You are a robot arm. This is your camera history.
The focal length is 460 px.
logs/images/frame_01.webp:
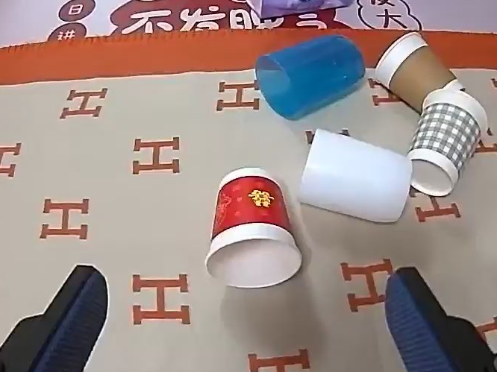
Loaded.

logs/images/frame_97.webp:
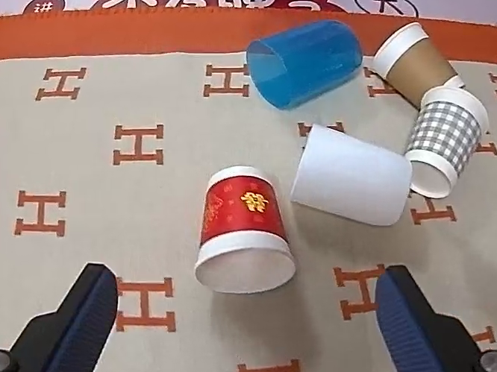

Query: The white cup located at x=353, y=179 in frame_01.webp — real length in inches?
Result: It measures roughly 3.7 in.
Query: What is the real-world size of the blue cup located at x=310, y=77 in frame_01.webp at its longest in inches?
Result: It comes to about 4.7 in.
